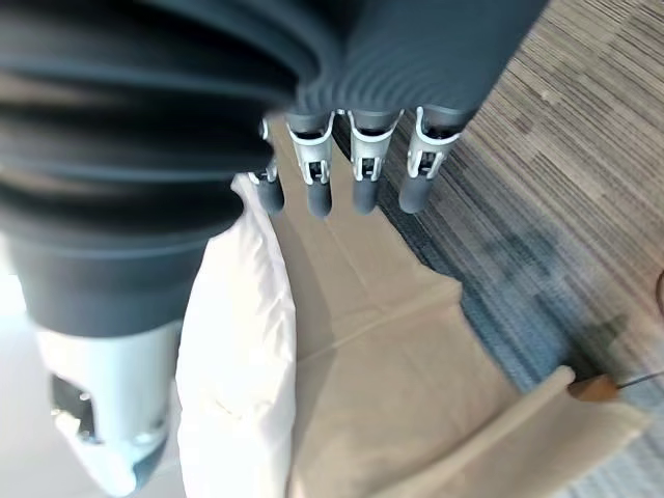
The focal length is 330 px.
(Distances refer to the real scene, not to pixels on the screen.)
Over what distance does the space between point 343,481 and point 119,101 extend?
413 mm

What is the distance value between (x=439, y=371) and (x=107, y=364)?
1.423 feet

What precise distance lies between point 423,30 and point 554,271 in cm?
67.6

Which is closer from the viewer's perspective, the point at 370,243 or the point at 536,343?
the point at 370,243

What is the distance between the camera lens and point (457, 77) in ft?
0.224

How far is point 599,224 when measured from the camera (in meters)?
0.526

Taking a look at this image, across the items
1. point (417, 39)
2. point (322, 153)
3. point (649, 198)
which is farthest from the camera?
point (649, 198)

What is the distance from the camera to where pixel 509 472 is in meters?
0.376

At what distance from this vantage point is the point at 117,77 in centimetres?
4.2

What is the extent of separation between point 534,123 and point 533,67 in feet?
0.304

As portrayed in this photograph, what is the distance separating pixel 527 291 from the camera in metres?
0.634

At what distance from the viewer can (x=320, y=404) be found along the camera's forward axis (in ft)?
1.272

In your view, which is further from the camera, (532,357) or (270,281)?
(532,357)

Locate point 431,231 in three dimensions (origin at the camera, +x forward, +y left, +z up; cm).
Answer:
(78.8, -27.2, 8.0)

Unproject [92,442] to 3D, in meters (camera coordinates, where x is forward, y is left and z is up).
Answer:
(0.076, 0.052, -0.041)

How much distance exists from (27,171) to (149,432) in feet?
0.212

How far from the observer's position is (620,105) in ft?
1.564

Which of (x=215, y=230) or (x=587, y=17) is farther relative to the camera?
(x=587, y=17)

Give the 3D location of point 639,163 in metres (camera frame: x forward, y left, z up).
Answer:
(0.472, -0.466, 0.148)

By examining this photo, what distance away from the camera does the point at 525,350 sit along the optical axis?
653mm

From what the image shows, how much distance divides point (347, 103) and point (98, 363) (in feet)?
0.249

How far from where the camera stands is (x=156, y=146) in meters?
0.049

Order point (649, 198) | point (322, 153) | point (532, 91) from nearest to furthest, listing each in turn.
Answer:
point (322, 153) < point (649, 198) < point (532, 91)
